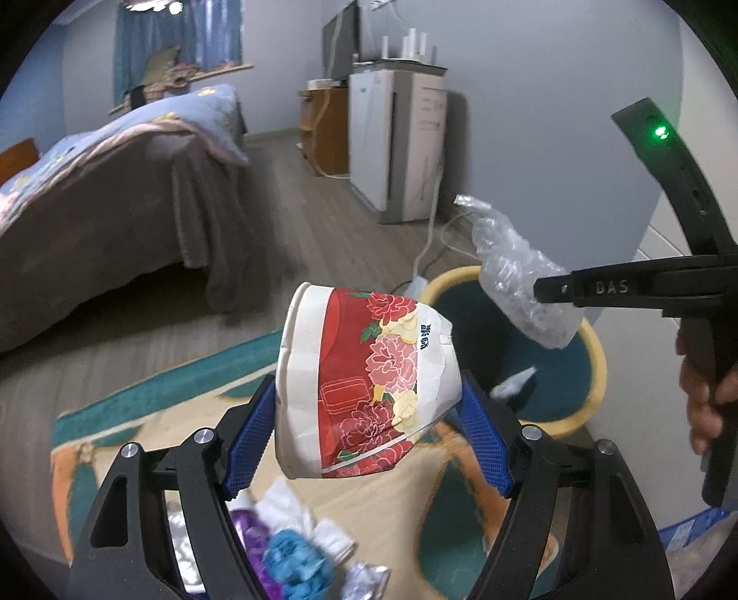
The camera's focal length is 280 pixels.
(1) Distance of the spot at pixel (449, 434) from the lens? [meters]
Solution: about 0.24 meters
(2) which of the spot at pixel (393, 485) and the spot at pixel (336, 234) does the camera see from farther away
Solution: the spot at pixel (336, 234)
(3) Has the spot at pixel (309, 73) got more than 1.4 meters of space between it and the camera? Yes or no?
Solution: yes
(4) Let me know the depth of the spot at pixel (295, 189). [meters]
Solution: about 1.29 meters
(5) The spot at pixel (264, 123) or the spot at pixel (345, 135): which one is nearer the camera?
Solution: the spot at pixel (345, 135)
